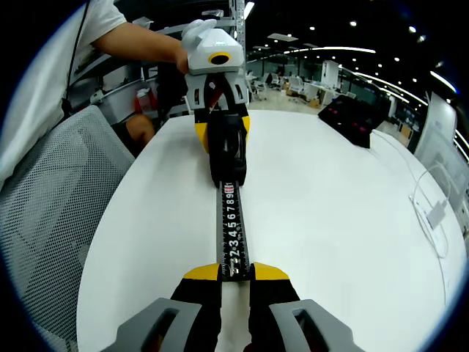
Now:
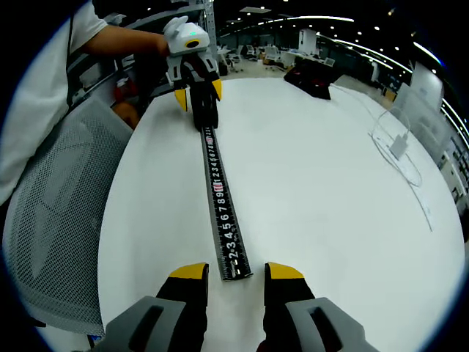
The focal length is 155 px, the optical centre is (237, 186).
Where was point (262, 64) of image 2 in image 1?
[286, 94]
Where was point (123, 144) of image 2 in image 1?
[121, 171]
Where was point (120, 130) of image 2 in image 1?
[118, 155]
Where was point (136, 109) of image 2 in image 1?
[153, 124]
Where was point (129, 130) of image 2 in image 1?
[129, 156]
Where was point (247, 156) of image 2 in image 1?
[281, 246]
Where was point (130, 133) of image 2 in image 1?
[131, 160]
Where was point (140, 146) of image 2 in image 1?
[136, 185]
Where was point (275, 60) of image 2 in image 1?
[299, 92]
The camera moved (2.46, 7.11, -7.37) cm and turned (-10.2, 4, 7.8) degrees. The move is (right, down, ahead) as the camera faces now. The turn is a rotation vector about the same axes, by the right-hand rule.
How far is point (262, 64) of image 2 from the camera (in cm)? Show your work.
In image 1: (286, 94)
Lens distortion: too large to triangulate
Depth: about 345.6 cm
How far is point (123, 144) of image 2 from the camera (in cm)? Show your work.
In image 1: (121, 171)
Lens distortion: too large to triangulate
Depth: about 30.2 cm
